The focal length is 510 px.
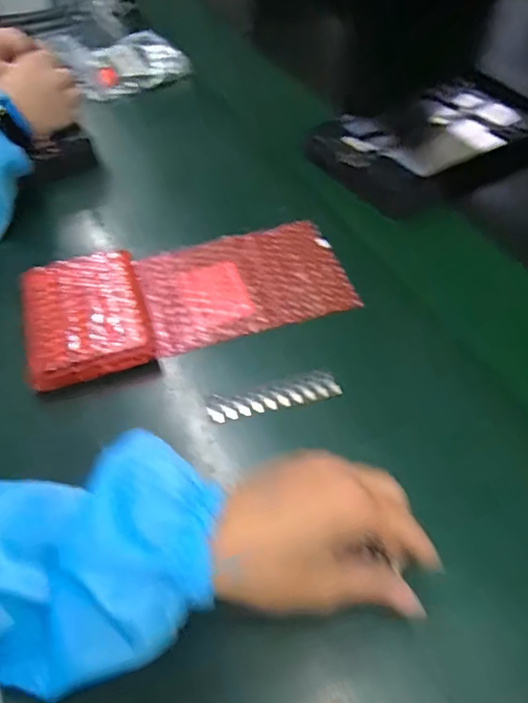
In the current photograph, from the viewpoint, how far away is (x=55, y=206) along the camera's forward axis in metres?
0.555

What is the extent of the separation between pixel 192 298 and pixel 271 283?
69 millimetres

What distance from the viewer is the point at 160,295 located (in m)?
0.444

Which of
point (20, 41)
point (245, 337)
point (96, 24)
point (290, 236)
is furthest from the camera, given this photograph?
point (96, 24)

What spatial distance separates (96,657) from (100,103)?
624 mm

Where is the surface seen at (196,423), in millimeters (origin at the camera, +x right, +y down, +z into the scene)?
(-49, 53, 366)

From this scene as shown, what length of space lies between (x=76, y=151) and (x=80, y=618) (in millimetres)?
487

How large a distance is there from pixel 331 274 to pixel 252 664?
0.309 m

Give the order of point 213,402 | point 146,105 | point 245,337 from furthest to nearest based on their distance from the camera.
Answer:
point 146,105
point 245,337
point 213,402

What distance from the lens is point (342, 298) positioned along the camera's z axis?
1.437 feet

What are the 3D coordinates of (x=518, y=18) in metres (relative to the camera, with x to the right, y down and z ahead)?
(0.483, -0.627, 1.020)

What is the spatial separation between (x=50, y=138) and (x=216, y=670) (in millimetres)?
523

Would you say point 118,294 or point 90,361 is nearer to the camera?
point 90,361

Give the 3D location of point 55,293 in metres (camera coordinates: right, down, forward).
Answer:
(-0.170, -0.046, 0.427)

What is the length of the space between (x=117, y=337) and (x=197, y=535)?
0.662ft

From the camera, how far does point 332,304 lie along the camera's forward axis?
43.2 centimetres

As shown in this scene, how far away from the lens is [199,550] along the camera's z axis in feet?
0.756

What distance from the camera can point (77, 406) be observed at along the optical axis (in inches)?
15.31

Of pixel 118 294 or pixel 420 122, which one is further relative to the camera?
pixel 420 122

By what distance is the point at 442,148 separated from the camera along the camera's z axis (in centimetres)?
58.3

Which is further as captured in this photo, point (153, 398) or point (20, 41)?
point (20, 41)

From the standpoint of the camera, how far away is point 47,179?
1.825 feet

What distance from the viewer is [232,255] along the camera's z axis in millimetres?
468
